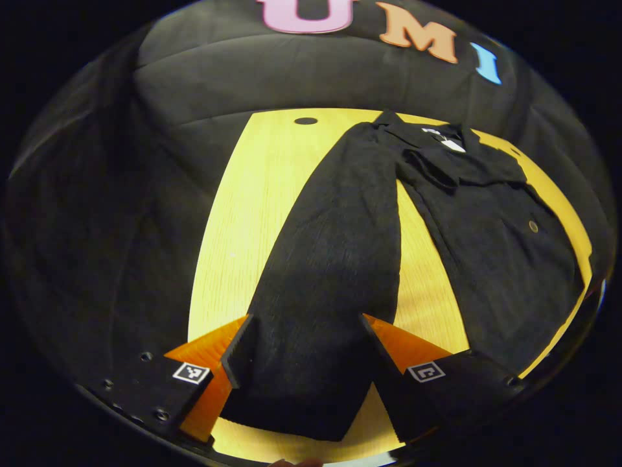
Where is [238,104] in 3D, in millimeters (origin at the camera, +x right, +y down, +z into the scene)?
(-210, -437, 468)

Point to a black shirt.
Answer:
(494, 240)

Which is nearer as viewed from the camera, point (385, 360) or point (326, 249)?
point (385, 360)

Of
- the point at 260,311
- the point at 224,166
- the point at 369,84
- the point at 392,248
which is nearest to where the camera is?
the point at 260,311

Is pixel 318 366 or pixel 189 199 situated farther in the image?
pixel 189 199

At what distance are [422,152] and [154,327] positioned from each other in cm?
78.0

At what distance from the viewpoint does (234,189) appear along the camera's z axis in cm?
23.9

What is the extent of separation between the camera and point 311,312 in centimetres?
14.0

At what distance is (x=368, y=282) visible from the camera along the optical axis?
156mm

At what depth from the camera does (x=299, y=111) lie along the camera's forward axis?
45.1 centimetres

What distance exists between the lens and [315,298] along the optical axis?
0.147 m

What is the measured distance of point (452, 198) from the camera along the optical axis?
0.709ft

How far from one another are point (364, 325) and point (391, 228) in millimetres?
110

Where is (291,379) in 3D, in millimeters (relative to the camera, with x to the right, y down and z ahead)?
(-12, 107, 101)

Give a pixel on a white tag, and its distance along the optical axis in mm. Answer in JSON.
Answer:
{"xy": [453, 144], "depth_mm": 336}

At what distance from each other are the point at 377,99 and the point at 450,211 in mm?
554

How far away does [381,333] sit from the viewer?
0.343 feet

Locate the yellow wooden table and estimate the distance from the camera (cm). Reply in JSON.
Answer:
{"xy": [254, 214], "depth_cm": 20.8}

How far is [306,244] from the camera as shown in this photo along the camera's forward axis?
6.99 inches

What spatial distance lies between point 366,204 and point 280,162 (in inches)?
5.69
